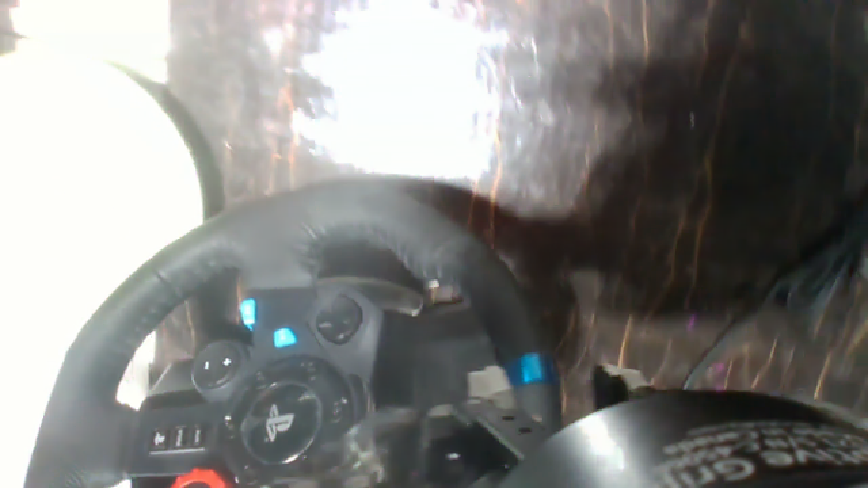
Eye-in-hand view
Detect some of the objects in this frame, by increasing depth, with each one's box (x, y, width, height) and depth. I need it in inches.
black gaming steering wheel: [26, 184, 534, 304]; 12.4 in
white round object: [0, 42, 203, 443]; 17.6 in

